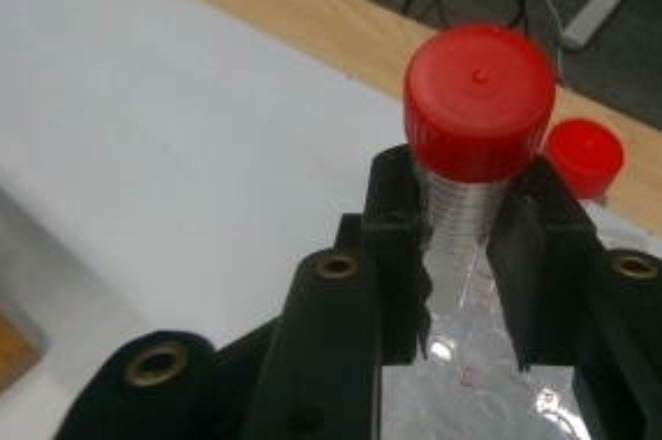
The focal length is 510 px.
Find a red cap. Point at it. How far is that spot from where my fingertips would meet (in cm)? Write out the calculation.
Where the fingertips would meet: at (446, 190), depth ≈ 11.2 cm
Red cap: at (480, 77), depth ≈ 5.7 cm
Ahead = object depth - fingertip depth = 5.7 - 11.2 = -5.5 cm
Right of the fingertips ≈ -0.1 cm
Down from the fingertips ≈ -1.6 cm
Straight-line distance = sqrt(ahead^2 + right^2 + down^2) = sqrt((-5.5)^2 + (-0.1)^2 + (-1.6)^2) = 5.7 cm
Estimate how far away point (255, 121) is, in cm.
30.3
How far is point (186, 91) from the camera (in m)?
0.316
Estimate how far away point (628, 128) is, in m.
0.339
